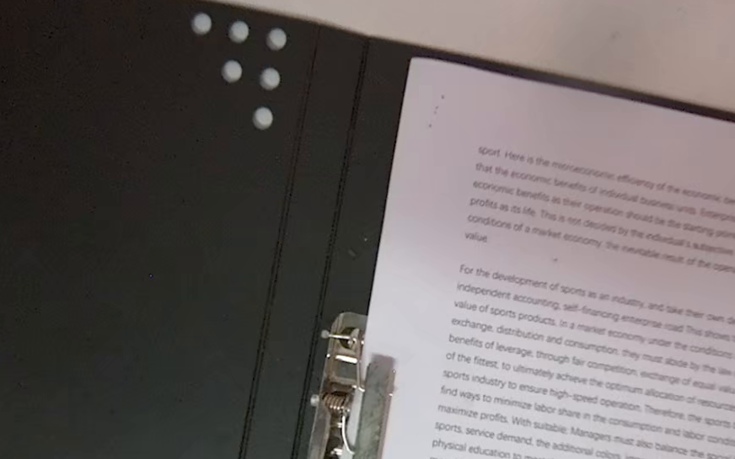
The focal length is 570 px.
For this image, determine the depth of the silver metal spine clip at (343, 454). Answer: About 213 millimeters
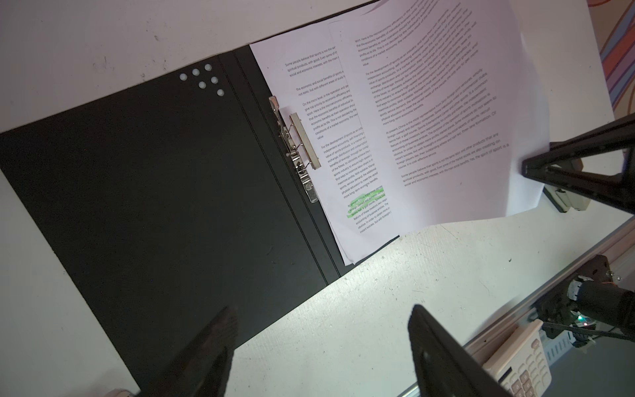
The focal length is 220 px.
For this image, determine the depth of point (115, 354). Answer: About 241 millimeters
